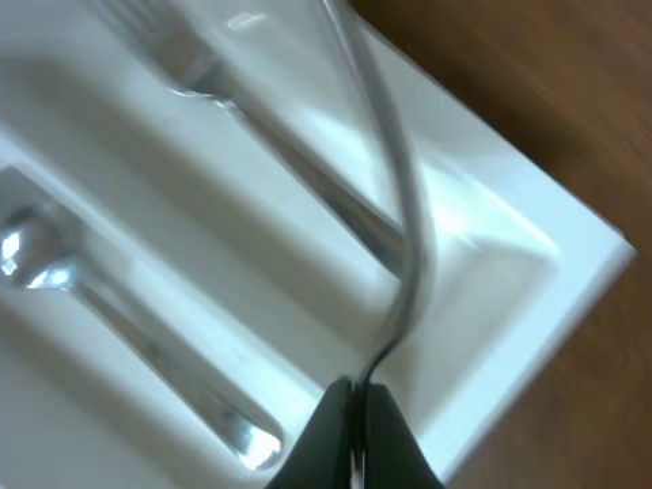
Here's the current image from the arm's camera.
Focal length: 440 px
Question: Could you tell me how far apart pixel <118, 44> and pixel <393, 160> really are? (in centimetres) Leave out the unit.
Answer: 14.6

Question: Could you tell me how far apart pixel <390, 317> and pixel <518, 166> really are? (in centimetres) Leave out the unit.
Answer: 8.9

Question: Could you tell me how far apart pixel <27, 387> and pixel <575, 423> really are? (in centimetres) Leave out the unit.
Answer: 26.6

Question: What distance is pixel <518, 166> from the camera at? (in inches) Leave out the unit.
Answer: 6.4

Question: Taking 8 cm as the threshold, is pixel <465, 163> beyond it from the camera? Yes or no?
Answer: yes

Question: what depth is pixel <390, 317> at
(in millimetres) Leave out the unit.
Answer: 208

